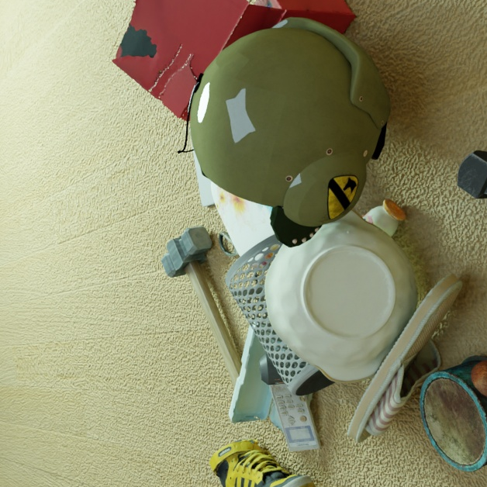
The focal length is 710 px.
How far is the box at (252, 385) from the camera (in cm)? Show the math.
Edge pixels: (249, 327), (273, 423)
True span across the view ≈ 15.4 cm
Span in pixels = √((273 - 249)² + (423 - 327)²) = 99 px
Depth = focal length × true span / span in pixels = 710 × 15.4 / 99 = 110.4 cm
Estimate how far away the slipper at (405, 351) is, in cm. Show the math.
Edge pixels: (461, 278), (357, 442)
True span across the view ≈ 23.6 cm
Span in pixels = √((461 - 357)² + (442 - 278)²) = 194 px
Depth = focal length × true span / span in pixels = 710 × 23.6 / 194 = 86.4 cm
